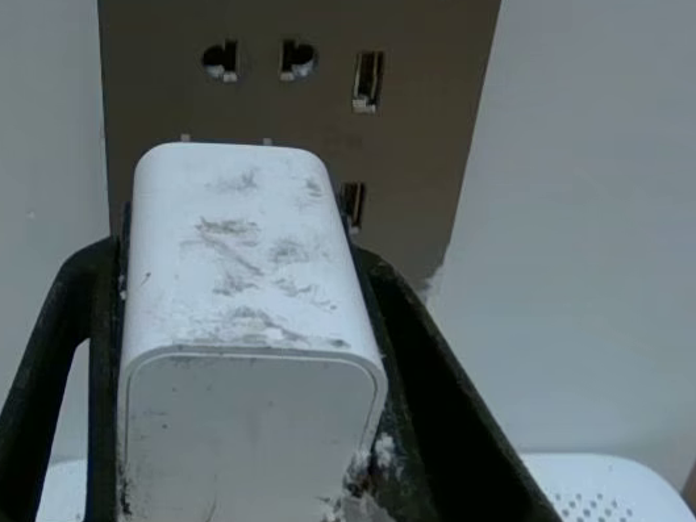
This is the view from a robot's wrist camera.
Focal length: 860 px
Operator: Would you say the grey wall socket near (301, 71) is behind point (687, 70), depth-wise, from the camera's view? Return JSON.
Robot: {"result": false}
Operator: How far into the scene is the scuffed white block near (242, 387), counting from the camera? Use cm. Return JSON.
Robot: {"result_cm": 8.6}
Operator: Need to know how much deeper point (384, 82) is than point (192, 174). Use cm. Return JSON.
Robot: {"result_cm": 8.3}
